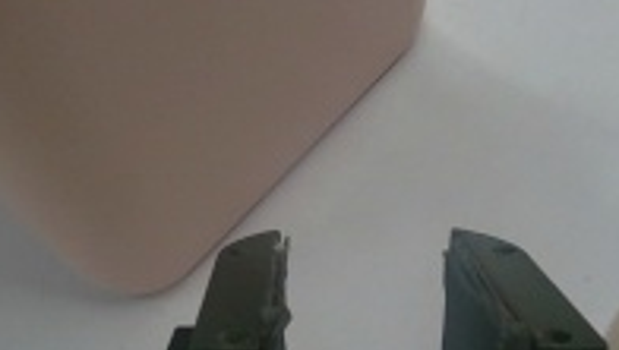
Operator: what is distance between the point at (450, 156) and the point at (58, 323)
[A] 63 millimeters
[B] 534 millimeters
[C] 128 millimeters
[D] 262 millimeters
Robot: C
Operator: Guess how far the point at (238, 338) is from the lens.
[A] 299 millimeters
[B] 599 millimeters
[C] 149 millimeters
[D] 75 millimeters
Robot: D
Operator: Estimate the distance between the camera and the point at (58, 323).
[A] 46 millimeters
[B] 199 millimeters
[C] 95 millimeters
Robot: B
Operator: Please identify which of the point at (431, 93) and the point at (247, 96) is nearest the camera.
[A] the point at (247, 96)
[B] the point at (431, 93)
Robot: A
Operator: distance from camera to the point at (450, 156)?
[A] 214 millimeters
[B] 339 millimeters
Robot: A
